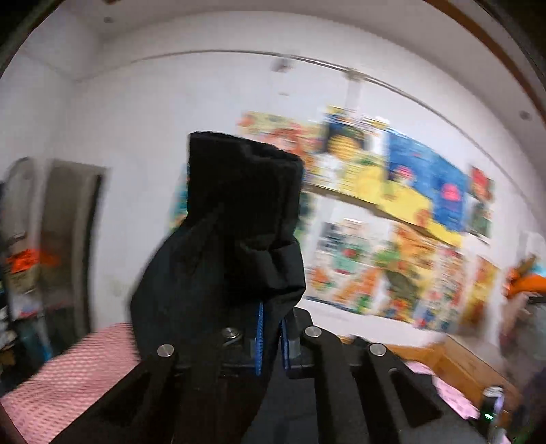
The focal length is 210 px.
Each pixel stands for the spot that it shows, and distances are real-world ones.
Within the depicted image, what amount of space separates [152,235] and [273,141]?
605mm

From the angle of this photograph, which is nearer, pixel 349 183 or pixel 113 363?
pixel 113 363

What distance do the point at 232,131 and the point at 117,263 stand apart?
30.63 inches

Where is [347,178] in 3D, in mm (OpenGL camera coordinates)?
(274, 209, -688)

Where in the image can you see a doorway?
(68, 239)

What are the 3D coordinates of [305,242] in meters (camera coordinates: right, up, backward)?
(0.125, -0.018, -0.720)

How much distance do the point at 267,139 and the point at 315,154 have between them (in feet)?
0.612

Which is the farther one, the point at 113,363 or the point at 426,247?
the point at 426,247

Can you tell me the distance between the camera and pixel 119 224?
78.8cm

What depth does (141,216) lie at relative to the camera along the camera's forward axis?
77.5 cm

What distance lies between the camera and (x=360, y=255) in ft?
2.313

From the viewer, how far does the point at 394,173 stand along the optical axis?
68.3cm

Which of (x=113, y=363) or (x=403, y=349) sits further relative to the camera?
(x=403, y=349)

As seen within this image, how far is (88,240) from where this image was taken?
0.775m

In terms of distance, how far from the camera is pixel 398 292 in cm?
69.3

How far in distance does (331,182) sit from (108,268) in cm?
106.4

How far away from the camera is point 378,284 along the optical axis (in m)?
0.700

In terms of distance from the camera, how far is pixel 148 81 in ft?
2.531
